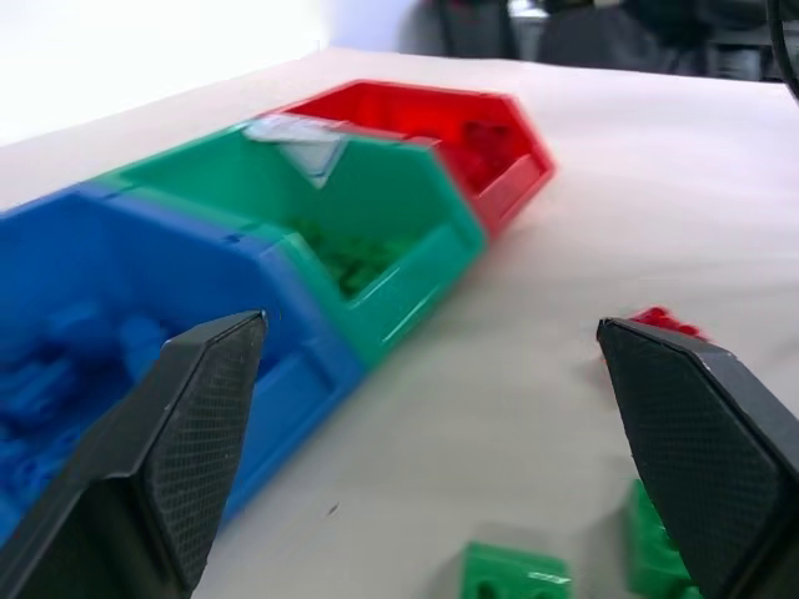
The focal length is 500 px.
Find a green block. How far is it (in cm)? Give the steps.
Position in the image: (497, 573)
Opposite edges: (463, 570), (567, 570)
Apparent size = 567 − 463 = 104 px
Real size ≈ 3.2 cm
Depth = focal length × real size / apparent size = 500 × 3.2 / 104 = 15.4 cm
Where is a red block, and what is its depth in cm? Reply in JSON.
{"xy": [495, 156], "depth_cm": 36.4}
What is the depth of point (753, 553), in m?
0.060
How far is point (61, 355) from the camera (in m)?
0.231
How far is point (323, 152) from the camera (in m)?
0.289
